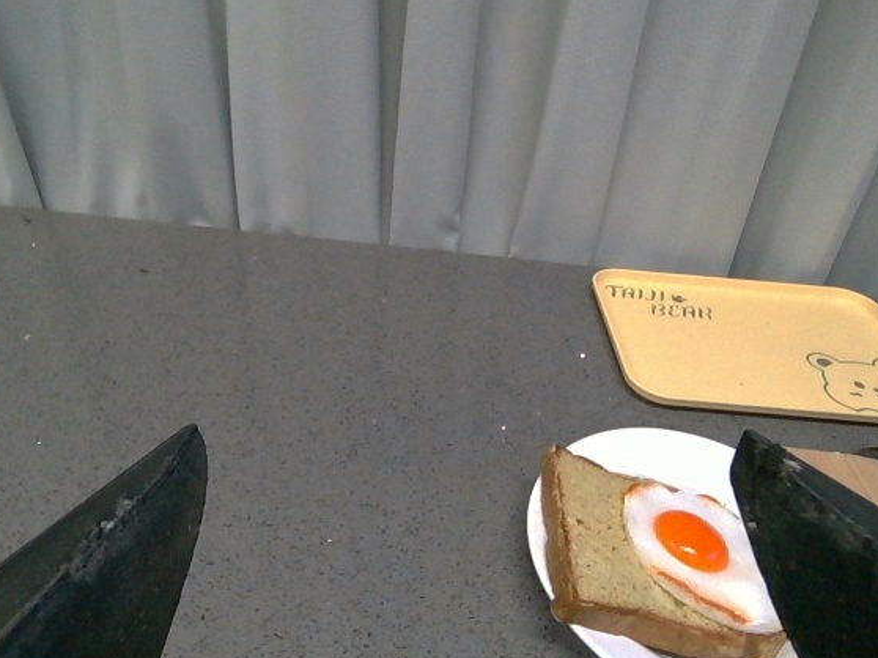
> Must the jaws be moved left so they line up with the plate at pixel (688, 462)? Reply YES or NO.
NO.
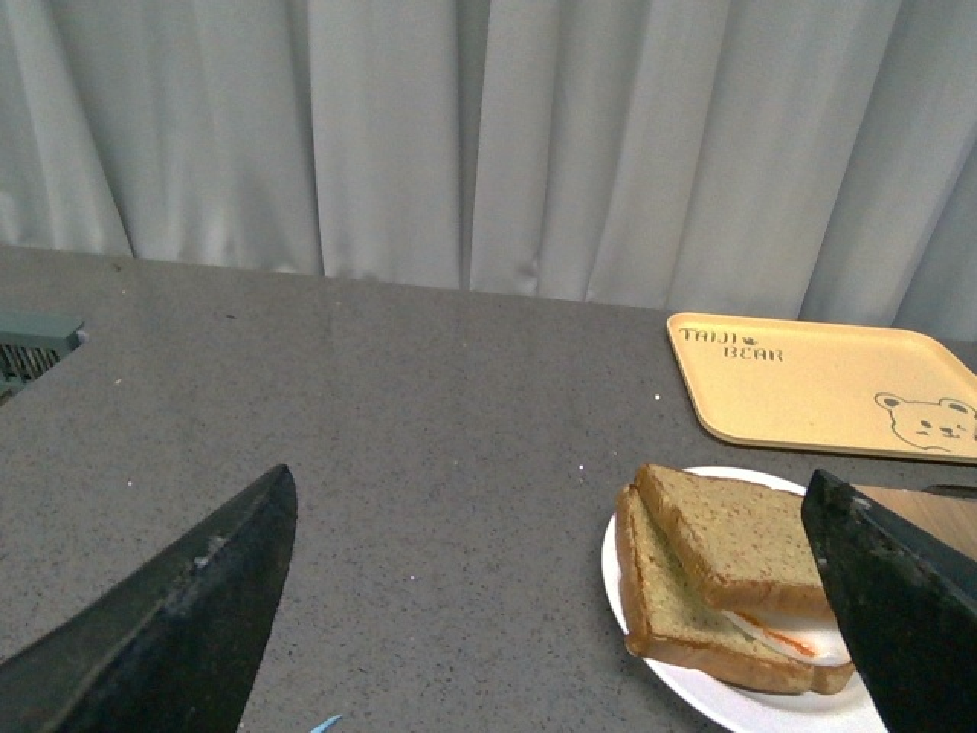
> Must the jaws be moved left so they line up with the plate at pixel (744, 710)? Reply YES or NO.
NO.
